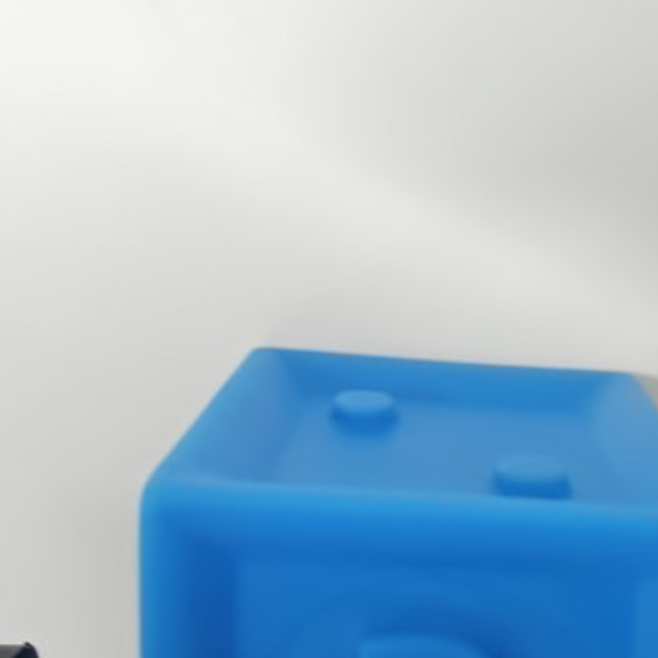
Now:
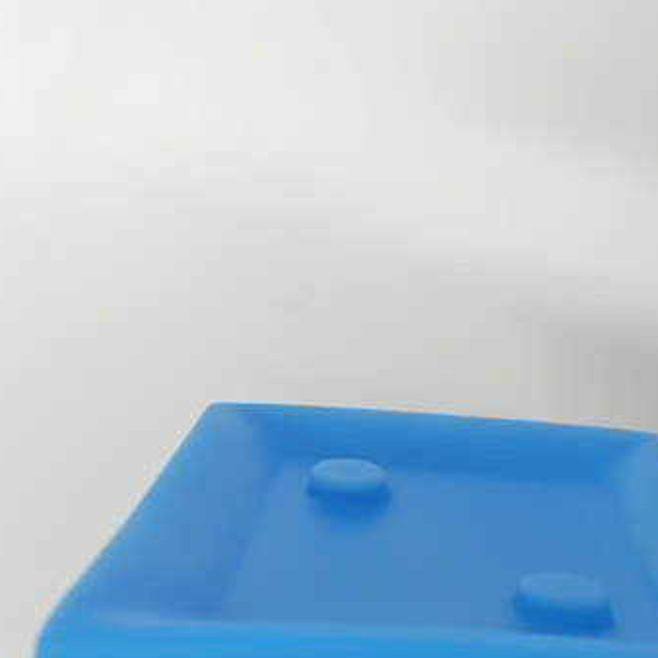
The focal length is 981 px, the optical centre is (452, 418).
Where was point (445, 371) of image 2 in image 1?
[169, 319]
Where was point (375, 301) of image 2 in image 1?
[64, 208]
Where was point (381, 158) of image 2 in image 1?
out of view
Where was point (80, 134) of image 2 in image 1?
out of view
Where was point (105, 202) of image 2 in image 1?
out of view
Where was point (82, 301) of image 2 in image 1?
out of view
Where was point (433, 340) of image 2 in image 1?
[151, 272]
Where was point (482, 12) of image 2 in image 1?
out of view
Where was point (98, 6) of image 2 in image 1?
out of view
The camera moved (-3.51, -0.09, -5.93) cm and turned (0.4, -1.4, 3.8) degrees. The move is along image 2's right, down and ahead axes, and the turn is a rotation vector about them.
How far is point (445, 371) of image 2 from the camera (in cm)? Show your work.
Match in image 1: (169, 319)
Lens distortion: small
With the camera's turn undone = (169, 319) rotated by (-0.4, 1.4, -3.8) degrees = (189, 345)
Disparity in x = 189 - 445 = -256 px
Pixels from centre = 189 - 452 = -263 px
Depth = (focal length · move right - pixels from centre · move ahead) / disparity = (981 · (-3.51) - (-263) · (-5.93)) / (-256) = (-3443.31 - 1559.59) / (-256) = -5002.9 / (-256) = 19.5 cm
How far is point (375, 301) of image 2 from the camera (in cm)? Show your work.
Match in image 1: (64, 208)
Lens distortion: small
With the camera's turn undone = (64, 208) rotated by (-0.4, 1.4, -3.8) degrees = (79, 242)
Disparity in x = 79 - 375 = -296 px
Pixels from centre = 79 - 452 = -373 px
Depth = (focal length · move right - pixels from centre · move ahead) / disparity = (981 · (-3.51) - (-373) · (-5.93)) / (-296) = (-3443.31 - 2211.89) / (-296) = -5655.2 / (-296) = 19.1 cm
